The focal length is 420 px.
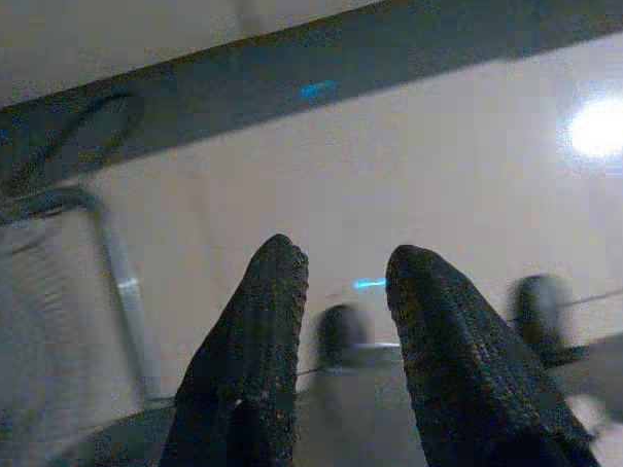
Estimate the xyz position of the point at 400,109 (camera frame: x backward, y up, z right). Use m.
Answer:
(-0.627, 0.188, 0.134)

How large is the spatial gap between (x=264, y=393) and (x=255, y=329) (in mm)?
11

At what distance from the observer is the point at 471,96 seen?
0.626m

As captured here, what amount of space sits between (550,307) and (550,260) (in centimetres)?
7.2

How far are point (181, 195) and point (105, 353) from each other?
0.251 m

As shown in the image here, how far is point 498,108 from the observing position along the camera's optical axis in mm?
625

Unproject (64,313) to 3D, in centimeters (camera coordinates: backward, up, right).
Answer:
(-58.9, -11.5, -35.5)

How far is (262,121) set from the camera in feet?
2.071

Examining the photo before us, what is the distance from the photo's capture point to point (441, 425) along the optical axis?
0.227ft

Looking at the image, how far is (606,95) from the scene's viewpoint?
0.622m

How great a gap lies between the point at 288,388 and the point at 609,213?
708mm

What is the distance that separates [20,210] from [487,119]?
2.317 ft

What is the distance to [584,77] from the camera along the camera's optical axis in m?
0.624

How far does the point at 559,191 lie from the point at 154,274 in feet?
2.028

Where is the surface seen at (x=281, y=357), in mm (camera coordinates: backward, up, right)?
(-71, -21, -5)

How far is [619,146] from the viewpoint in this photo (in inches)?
24.37

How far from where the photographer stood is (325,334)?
559 mm

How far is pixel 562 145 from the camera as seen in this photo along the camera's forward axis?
0.622 metres
